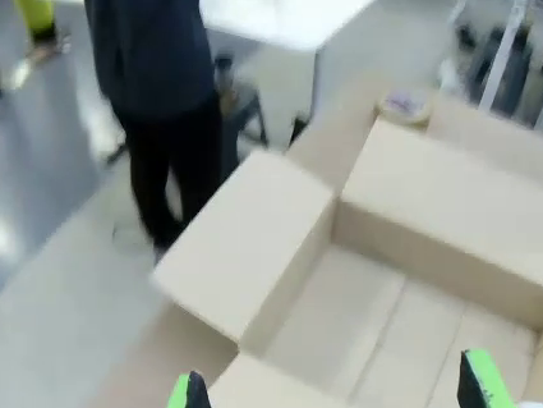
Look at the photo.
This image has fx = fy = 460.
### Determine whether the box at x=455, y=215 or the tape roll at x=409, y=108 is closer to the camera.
box

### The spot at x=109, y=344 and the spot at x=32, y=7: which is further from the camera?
spot at x=32, y=7

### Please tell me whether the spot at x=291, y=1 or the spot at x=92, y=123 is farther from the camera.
spot at x=92, y=123

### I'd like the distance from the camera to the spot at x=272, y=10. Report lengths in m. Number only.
1.21

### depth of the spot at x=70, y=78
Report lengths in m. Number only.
2.56

